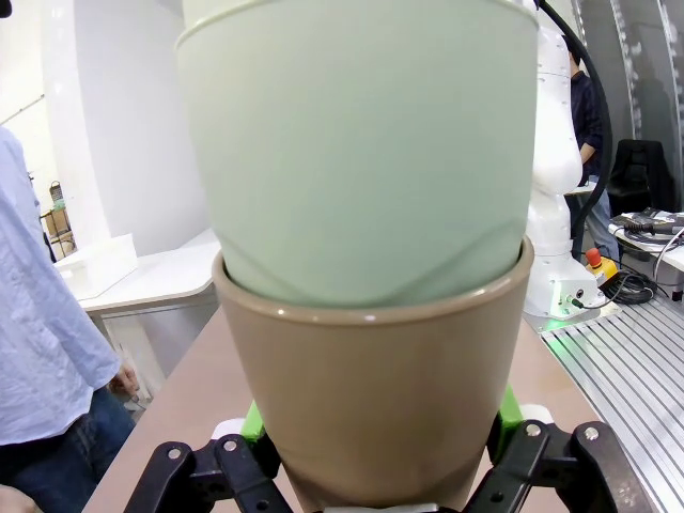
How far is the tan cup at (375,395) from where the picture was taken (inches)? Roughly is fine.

3 in.

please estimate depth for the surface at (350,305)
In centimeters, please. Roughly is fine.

7 cm.

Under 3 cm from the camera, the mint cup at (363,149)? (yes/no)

No.

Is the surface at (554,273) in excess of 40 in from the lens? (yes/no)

No.

